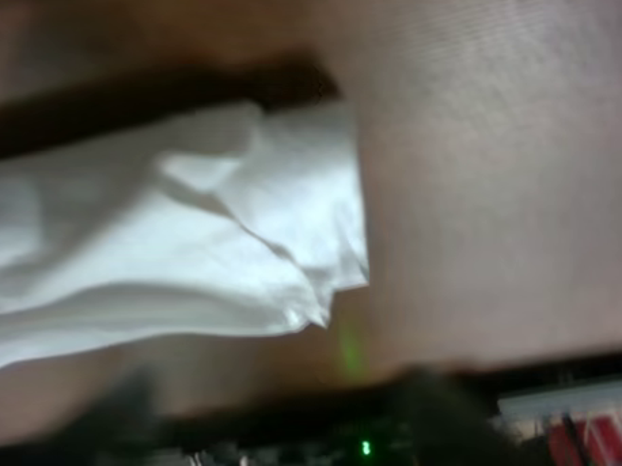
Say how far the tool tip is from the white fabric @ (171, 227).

The white fabric @ (171, 227) lies roughly 2.5 in from the fingertips.

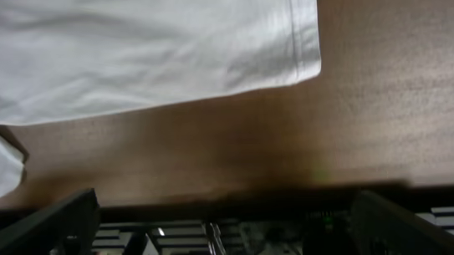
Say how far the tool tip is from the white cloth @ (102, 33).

The white cloth @ (102, 33) lies roughly 8.9 in from the fingertips.

